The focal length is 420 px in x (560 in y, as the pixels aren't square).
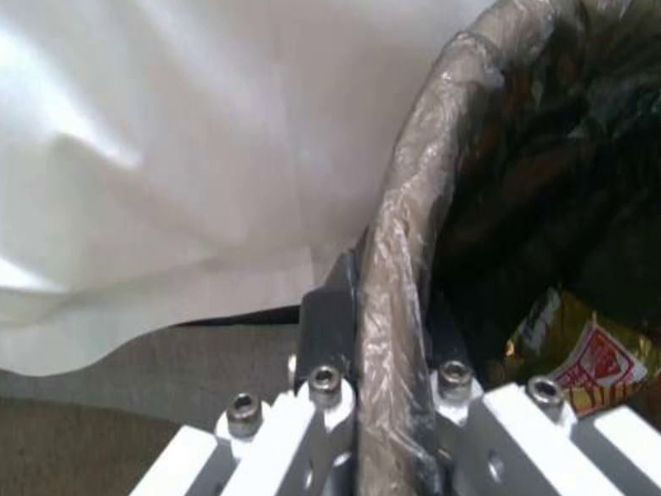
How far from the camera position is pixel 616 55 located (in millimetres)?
145

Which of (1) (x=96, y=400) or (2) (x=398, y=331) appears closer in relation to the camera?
(2) (x=398, y=331)

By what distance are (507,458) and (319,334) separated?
0.05 m

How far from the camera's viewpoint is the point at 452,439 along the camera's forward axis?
3.76 inches

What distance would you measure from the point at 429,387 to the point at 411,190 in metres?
0.04

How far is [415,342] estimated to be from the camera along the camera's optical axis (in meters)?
0.10

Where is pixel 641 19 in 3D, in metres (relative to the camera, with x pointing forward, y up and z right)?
(0.138, 0.056, 0.103)

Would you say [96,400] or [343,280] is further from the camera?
[96,400]

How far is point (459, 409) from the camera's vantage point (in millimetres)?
96

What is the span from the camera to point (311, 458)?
8.7cm

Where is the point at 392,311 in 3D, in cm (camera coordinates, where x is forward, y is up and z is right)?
(10.4, -1.2, 1.6)

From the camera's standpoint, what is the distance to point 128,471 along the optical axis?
15.45 inches

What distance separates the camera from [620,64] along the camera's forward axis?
0.15 m

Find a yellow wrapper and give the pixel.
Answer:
[586,357]

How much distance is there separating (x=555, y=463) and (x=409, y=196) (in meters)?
0.06

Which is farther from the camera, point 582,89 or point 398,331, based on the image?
point 582,89

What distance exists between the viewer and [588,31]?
138 millimetres

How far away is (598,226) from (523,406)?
0.15m
